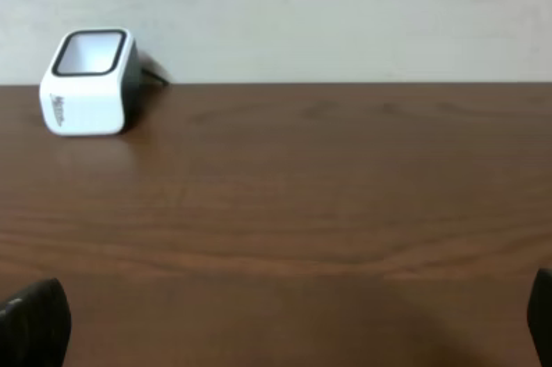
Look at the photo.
Let's figure out how wide the scanner at [91, 81] is. No need to be exact. Reply in plain English.
About 10 centimetres across.

What depth would a depth sensor at the camera report for the scanner at [91, 81]? No need to be exact. Reply in plain English.
The depth is 47 centimetres.

